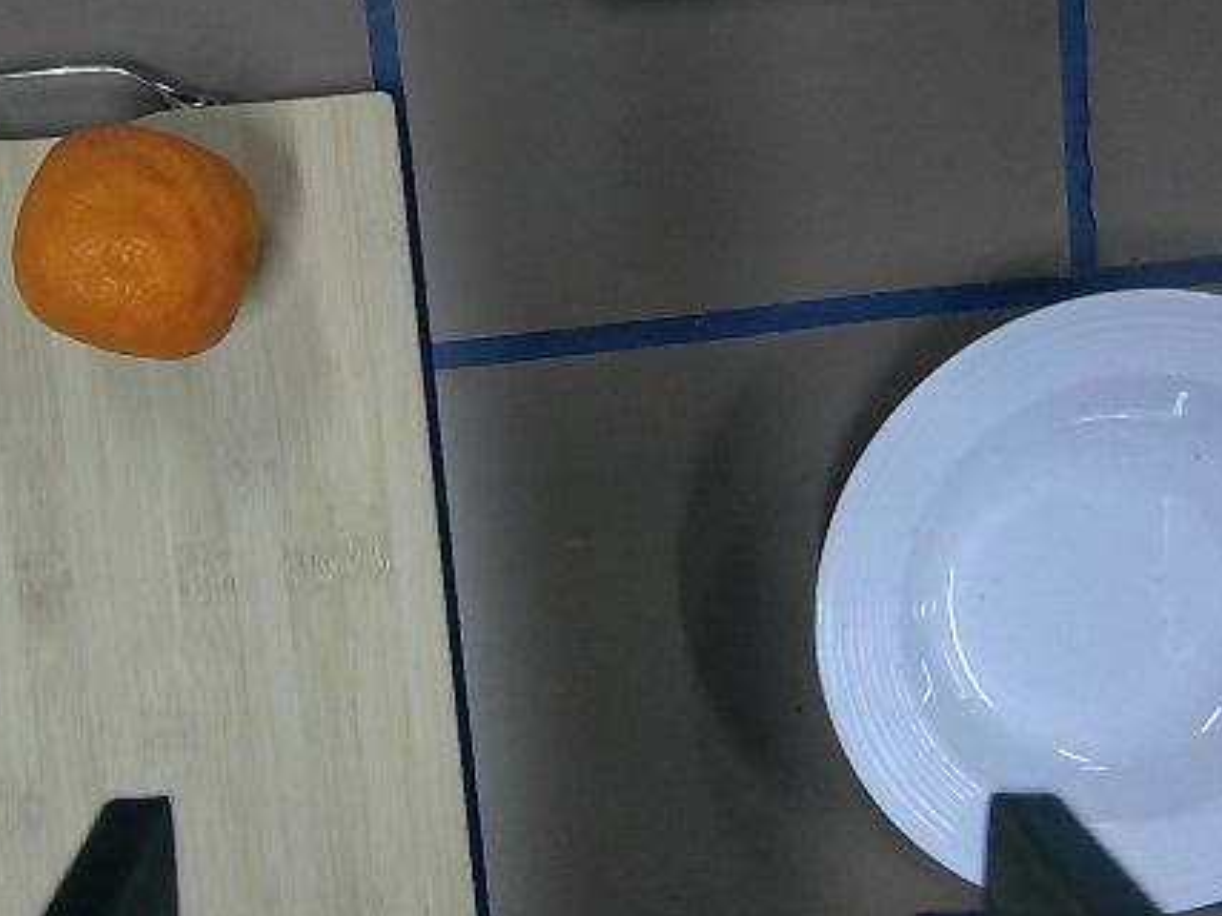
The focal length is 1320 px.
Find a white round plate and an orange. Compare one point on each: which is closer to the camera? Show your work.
White round plate: pixel (1097, 551), depth: about 48.0 cm
Orange: pixel (135, 236), depth: about 39.1 cm
Depths: 39.1 < 48.0
Answer: orange
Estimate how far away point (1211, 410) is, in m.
0.46
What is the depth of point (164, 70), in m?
0.46
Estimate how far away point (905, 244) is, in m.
0.47
